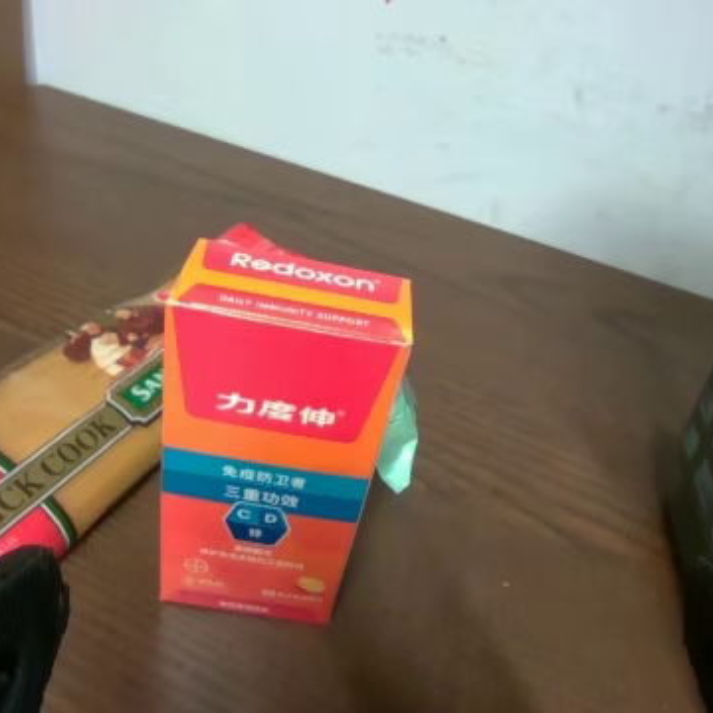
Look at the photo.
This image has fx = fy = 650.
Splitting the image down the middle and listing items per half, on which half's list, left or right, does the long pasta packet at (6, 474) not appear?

Right

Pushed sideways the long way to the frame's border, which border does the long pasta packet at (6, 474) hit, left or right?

Right

